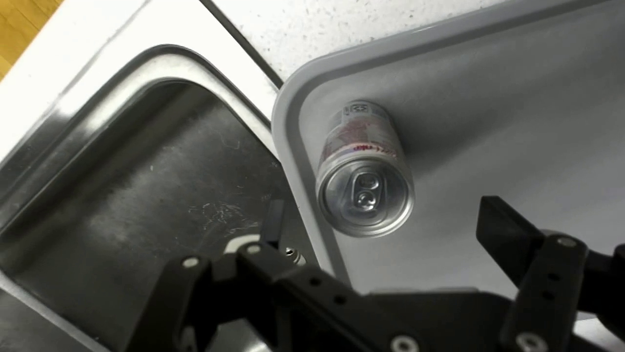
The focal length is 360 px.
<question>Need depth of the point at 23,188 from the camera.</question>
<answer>35.4 centimeters</answer>
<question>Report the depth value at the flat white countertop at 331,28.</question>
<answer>26.5 centimeters</answer>
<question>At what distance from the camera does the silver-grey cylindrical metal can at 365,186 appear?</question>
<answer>19.6 centimeters</answer>
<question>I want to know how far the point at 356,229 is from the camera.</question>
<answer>20.9 centimeters</answer>
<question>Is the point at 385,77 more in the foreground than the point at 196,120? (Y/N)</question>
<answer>Y</answer>
